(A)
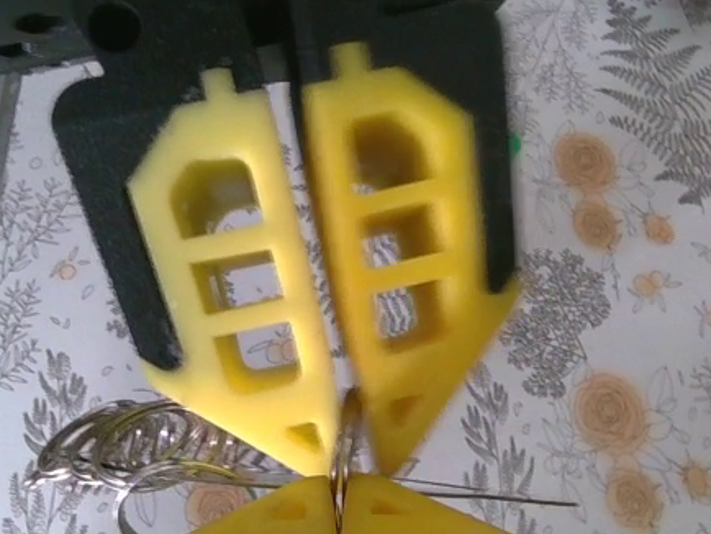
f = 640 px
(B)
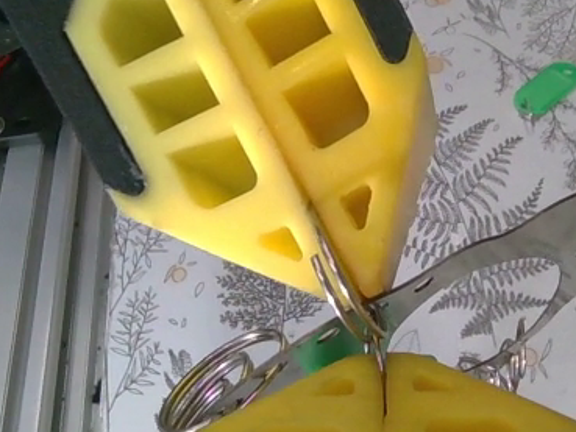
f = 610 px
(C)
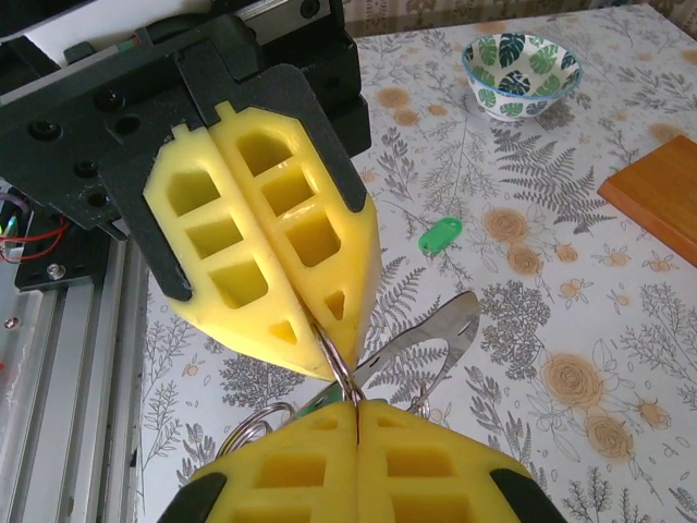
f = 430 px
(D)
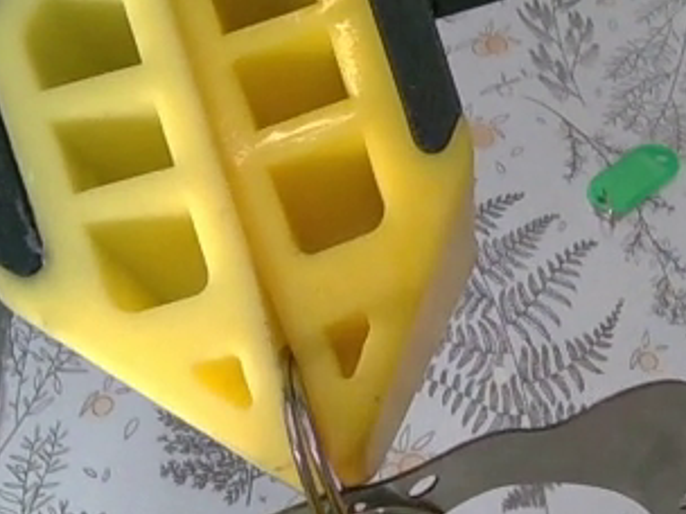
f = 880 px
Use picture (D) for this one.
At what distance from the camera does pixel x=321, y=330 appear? 9.1 centimetres
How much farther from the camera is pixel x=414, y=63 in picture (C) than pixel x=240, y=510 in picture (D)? 23.8 centimetres
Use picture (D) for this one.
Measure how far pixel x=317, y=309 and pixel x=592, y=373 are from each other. 26.0 centimetres
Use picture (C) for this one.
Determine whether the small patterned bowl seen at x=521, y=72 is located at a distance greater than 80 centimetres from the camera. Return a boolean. false
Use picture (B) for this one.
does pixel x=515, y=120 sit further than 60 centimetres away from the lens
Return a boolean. false
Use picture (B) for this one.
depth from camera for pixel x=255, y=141 8.9 centimetres
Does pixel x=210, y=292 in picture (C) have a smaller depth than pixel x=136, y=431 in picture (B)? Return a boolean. true
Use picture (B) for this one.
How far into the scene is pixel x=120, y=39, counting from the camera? 9.4 centimetres
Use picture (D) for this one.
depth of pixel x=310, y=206 9.6 centimetres
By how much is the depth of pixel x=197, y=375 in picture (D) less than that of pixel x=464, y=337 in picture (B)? 20.2 centimetres
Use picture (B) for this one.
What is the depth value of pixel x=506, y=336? 28.9 centimetres
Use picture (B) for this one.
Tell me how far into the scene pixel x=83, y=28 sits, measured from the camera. 9.2 centimetres
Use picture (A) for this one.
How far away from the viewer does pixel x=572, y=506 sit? 31.0 centimetres
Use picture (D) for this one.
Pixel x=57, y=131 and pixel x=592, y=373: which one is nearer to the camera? pixel x=57, y=131
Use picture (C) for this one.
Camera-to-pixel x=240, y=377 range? 31.3 centimetres
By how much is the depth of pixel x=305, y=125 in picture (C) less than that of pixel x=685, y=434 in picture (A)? 23.5 centimetres
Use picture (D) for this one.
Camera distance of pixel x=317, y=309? 9.1 centimetres
